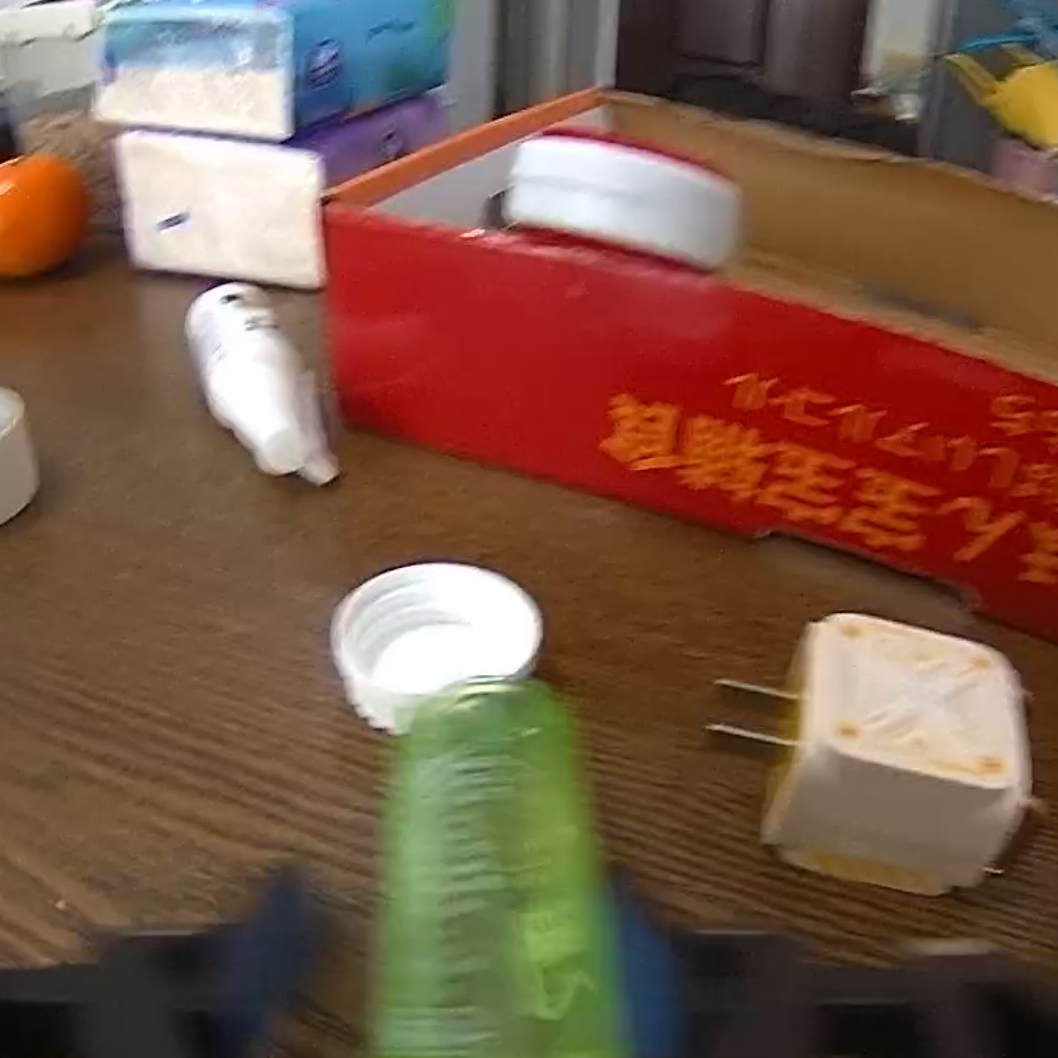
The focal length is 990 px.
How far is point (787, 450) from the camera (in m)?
0.233
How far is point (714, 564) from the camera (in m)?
0.250
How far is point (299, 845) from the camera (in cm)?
18.4
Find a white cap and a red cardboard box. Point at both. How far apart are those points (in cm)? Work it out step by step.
White cap: at (417, 630), depth ~ 20.9 cm
Red cardboard box: at (976, 385), depth ~ 19.7 cm
Gap in the image plane ~ 13.8 cm
Depth gap = 20.9 - 19.7 = 1.2 cm
Total distance = sqrt(gap in the image plane**2 + depth gap**2) = sqrt(13.8**2 + 1.2**2) = 13.9 cm
